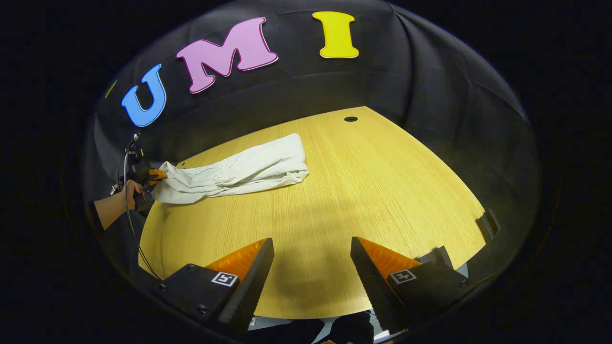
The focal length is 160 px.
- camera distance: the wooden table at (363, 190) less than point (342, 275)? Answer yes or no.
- No
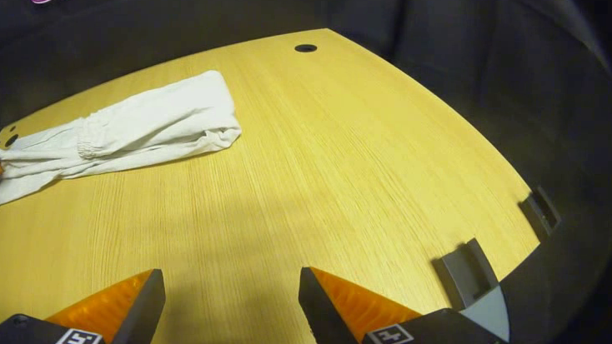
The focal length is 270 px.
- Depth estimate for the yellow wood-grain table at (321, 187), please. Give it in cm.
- 32.4 cm
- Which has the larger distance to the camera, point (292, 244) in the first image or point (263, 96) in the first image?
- Point (263, 96) in the first image
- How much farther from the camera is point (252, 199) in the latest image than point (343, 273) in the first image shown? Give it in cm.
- 11.8 cm
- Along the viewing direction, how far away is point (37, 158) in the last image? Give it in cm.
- 32.2 cm
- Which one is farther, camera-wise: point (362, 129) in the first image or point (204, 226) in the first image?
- Point (362, 129) in the first image
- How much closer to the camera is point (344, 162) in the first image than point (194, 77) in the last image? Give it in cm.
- 6.0 cm
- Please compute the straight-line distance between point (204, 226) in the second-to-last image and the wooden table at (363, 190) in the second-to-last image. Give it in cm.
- 41.6 cm
